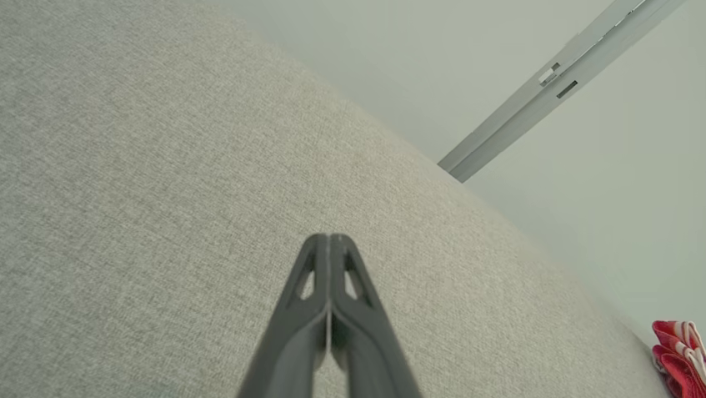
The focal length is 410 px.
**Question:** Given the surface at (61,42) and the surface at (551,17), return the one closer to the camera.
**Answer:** the surface at (61,42)

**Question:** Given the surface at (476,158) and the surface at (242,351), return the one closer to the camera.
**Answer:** the surface at (242,351)

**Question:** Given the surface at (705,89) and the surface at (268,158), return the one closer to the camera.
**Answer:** the surface at (268,158)

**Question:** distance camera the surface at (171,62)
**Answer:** 26.2 centimetres

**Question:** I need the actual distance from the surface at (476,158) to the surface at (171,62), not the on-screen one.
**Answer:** 63.3 centimetres

